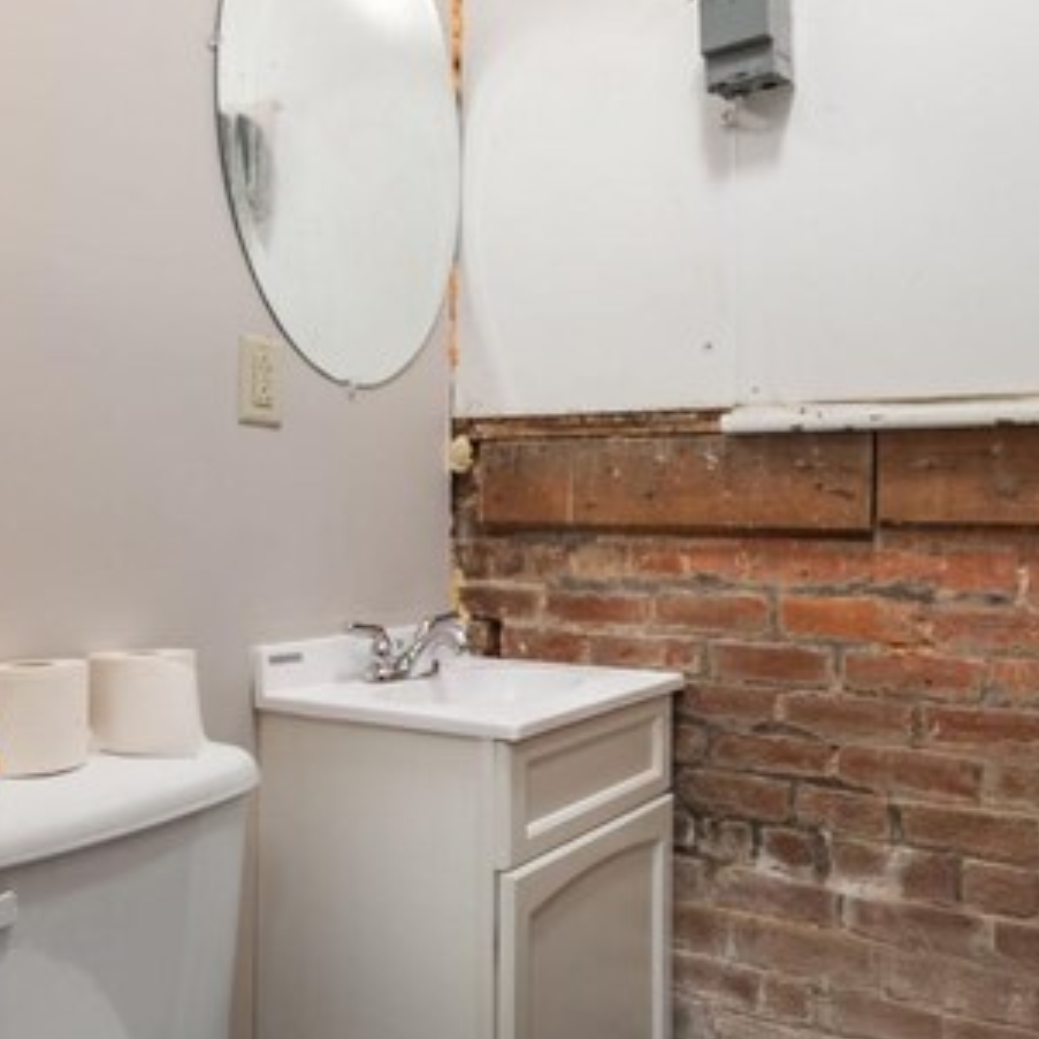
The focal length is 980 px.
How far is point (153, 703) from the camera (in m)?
1.131
